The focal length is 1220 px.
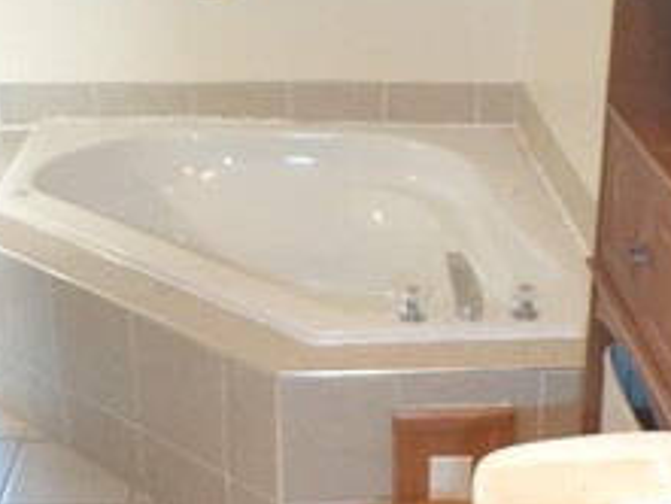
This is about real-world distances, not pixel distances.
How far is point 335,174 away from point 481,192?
0.50m

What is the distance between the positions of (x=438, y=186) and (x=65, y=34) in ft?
3.78

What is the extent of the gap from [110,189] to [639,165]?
7.29 ft

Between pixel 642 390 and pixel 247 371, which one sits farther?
pixel 247 371

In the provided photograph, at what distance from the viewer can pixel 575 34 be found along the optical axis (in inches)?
112

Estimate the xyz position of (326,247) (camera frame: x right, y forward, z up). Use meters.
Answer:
(-0.02, 3.45, 0.01)

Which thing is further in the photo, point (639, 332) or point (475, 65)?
point (475, 65)

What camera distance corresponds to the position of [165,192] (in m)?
3.52

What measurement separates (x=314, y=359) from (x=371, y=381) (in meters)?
0.12

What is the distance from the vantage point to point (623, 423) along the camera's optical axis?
1672mm

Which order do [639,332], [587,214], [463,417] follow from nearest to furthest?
1. [639,332]
2. [463,417]
3. [587,214]

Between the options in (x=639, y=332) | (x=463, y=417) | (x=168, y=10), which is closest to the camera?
(x=639, y=332)

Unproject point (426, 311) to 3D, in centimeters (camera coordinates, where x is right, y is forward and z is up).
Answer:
(20, 261, -13)

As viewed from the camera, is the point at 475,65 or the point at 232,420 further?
the point at 475,65

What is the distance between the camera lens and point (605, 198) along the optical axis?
166cm

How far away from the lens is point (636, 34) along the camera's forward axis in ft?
5.10

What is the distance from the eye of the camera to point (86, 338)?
2.72 metres

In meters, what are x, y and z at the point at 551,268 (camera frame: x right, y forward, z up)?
(0.49, 2.74, -0.04)

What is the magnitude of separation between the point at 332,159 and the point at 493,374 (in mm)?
1354

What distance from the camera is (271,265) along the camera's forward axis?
344cm

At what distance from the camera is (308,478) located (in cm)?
240

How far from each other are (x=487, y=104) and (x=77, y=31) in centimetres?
119

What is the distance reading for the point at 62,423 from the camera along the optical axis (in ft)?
9.61
